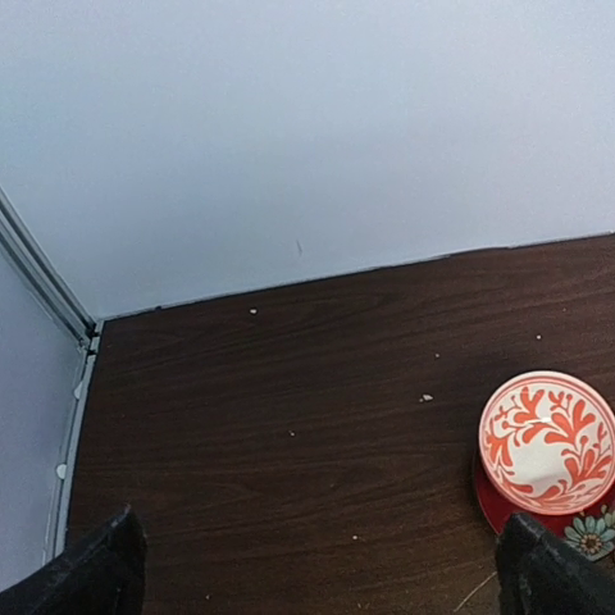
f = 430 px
### With depth held fixed, what translation aligns the gripper with the red saucer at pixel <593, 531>?
right: 21.9 centimeters, down: 17.7 centimeters

### Say whether the arm needs to shift left or right to align with the bowl at pixel <551, 449>.
right

### Estimate the camera's range to the red saucer.
26.7 centimeters

### how much further forward from the jaw tips to the bowl at pixel <551, 449>
17.6 centimeters

